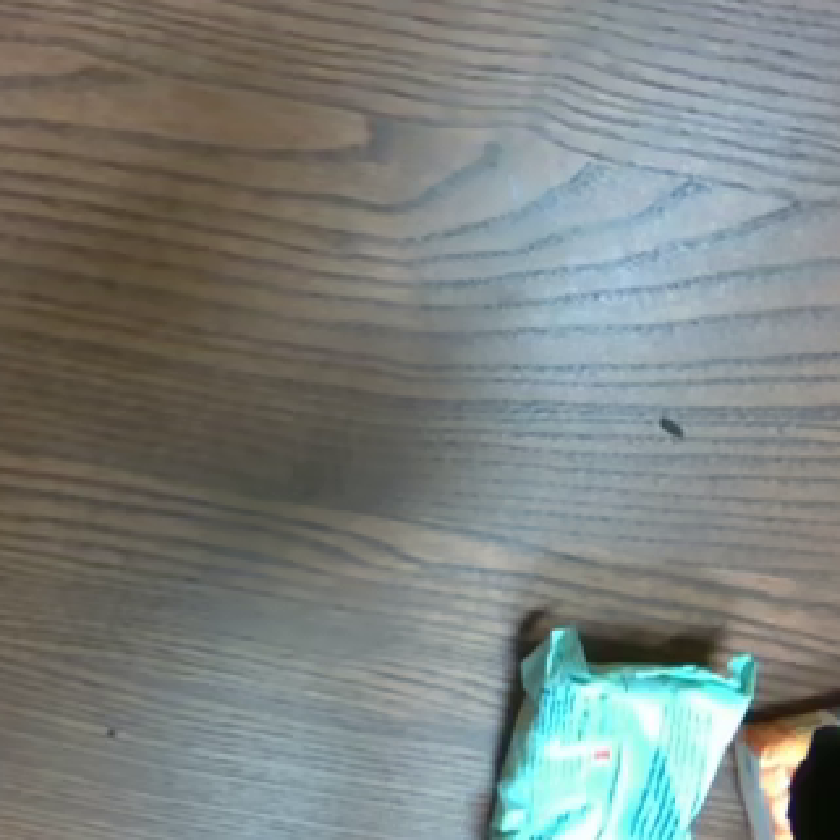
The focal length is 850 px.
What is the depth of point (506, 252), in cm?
26.1
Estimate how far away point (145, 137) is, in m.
0.254
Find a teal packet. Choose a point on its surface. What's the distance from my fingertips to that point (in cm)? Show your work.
Where the fingertips would meet: pixel (371, 767), depth ≈ 9.5 cm
Teal packet: pixel (624, 734), depth ≈ 27.0 cm
Ahead = object depth − fingertip depth = 27.0 − 9.5 = 17.5 cm
Right of the fingertips ≈ 7.8 cm
Down from the fingertips ≈ 5.1 cm
Total distance = √(ahead² + right² + down²) = √(17.5² + 7.8² + 5.1²) = 19.8 cm
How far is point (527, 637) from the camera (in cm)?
29.2
